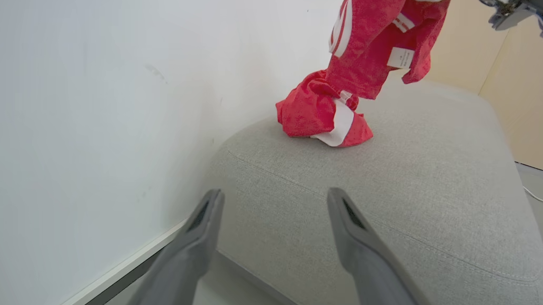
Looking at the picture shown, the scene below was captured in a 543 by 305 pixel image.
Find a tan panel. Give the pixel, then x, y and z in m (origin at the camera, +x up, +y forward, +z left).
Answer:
(538, 107), at (0.195, 1.057, -1.123)

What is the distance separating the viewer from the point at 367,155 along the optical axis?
1.417 ft

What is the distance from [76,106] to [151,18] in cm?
18.1

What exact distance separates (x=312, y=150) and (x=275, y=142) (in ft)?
0.23

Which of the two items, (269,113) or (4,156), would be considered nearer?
(4,156)

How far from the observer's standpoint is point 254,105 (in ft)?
2.45

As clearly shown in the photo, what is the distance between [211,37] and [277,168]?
0.31 meters

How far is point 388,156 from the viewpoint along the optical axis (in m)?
0.43

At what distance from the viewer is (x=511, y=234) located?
0.32 m

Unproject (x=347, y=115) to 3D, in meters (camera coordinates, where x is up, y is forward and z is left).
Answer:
(0.058, 0.418, -0.121)

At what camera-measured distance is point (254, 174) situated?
1.413ft

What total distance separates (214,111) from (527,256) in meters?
0.60

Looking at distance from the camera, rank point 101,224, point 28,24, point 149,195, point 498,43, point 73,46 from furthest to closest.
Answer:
point 498,43 > point 149,195 > point 101,224 > point 73,46 > point 28,24

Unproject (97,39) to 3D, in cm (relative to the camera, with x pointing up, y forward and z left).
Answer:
(15.9, 36.7, 24.4)

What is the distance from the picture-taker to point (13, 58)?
29.4 centimetres

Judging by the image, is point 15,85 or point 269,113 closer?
point 15,85

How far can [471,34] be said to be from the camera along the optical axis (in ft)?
3.62

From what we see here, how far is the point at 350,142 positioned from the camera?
442 millimetres
